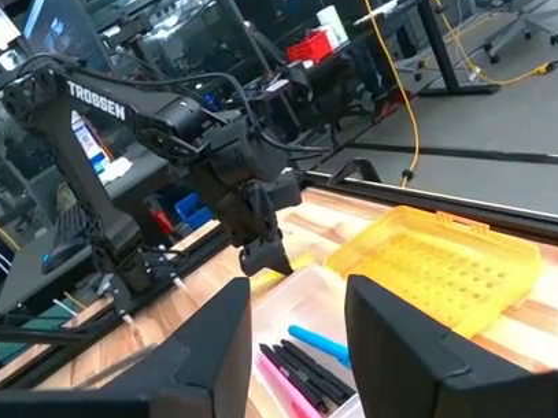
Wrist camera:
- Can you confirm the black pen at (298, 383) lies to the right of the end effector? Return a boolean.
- true
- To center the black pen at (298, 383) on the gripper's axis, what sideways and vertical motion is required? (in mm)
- right: 32 millimetres and down: 249 millimetres
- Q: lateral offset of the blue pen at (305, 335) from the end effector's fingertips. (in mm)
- right: 43 millimetres
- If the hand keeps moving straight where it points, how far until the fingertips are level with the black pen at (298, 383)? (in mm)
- about 252 millimetres
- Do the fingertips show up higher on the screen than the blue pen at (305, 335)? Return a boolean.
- true
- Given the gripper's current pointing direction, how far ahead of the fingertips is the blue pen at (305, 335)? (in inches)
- about 12.0 inches
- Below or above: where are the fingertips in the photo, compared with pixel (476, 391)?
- above
